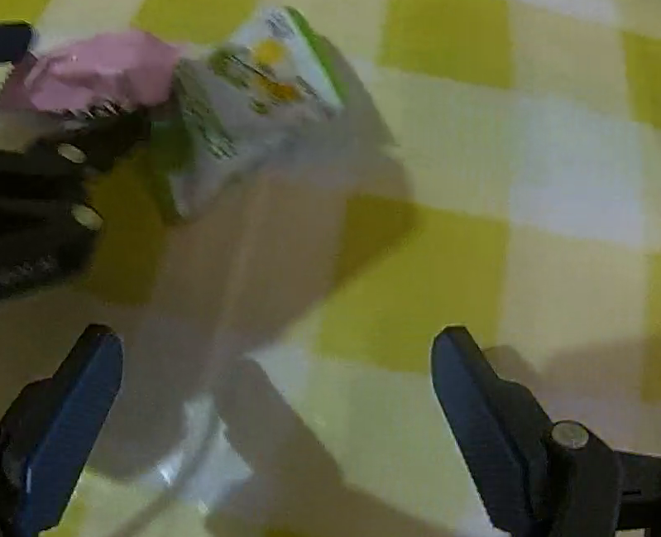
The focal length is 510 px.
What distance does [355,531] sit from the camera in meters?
0.134

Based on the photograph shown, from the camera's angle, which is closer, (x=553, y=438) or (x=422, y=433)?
(x=553, y=438)

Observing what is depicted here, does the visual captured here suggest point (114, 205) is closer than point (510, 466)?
No

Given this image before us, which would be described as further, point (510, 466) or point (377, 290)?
point (377, 290)

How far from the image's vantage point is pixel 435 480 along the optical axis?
0.137 meters

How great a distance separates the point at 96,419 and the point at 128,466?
58 mm

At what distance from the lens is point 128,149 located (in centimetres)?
15.8

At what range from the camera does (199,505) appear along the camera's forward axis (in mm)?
136

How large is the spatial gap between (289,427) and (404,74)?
0.129 m

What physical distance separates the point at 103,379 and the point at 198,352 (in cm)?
5.3

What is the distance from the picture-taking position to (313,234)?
0.162 meters

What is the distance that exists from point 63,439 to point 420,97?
0.157m

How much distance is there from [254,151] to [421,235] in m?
0.060

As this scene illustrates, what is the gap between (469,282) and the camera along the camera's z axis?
0.155m

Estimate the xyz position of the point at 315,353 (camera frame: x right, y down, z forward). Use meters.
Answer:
(-0.004, 0.025, 0.151)

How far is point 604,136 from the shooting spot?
17.0 centimetres

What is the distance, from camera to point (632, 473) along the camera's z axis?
0.240 ft

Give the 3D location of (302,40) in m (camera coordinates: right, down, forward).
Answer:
(-0.008, -0.076, 0.159)

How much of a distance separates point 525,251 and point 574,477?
9.8 cm

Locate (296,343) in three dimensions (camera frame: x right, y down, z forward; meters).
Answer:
(-0.010, 0.023, 0.152)

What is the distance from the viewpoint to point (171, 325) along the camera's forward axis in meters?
0.153
